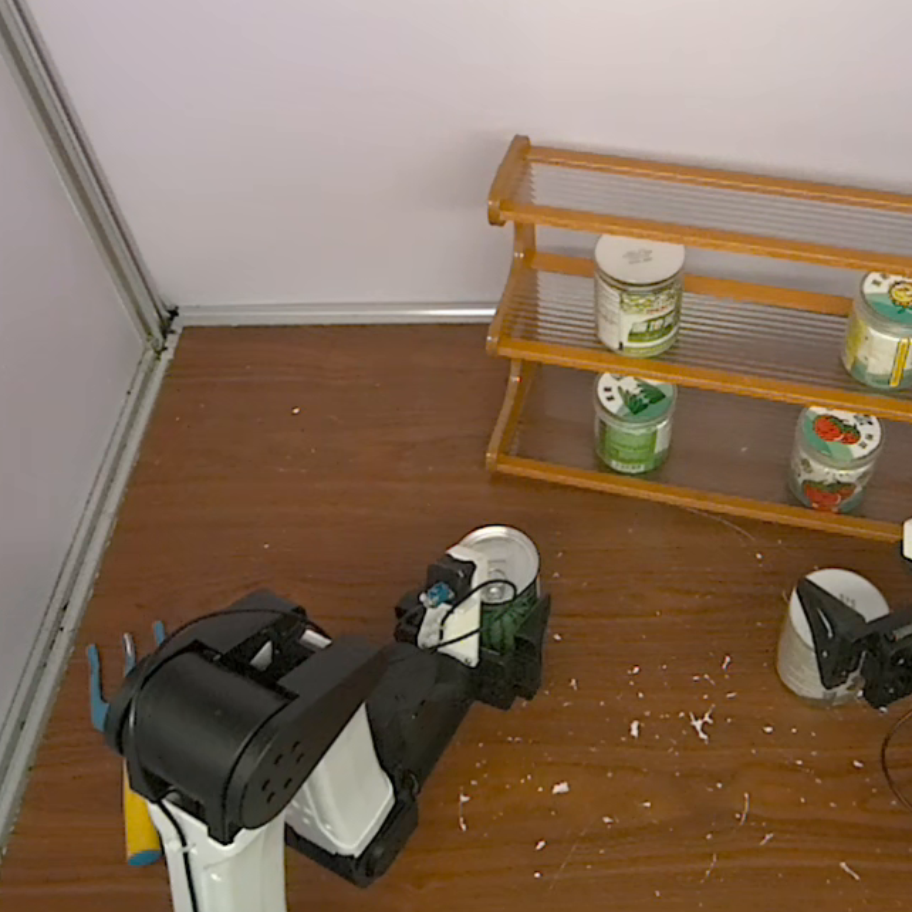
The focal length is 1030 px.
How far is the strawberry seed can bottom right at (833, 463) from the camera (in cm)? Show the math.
Endpoints: (822, 515), (844, 411)
Actual size ≈ 10.7 cm
Size in pixels = √((844 - 822)² + (515 - 411)²) = 106 px
Distance from the camera = focal length × actual size / size in pixels = 1030 × 10.7 / 106 = 104.0 cm
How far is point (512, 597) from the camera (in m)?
0.868
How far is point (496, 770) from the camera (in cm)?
88.8
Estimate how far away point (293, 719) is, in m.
0.519
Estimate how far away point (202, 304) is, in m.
1.284
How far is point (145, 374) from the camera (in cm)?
125.5
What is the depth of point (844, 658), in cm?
70.8
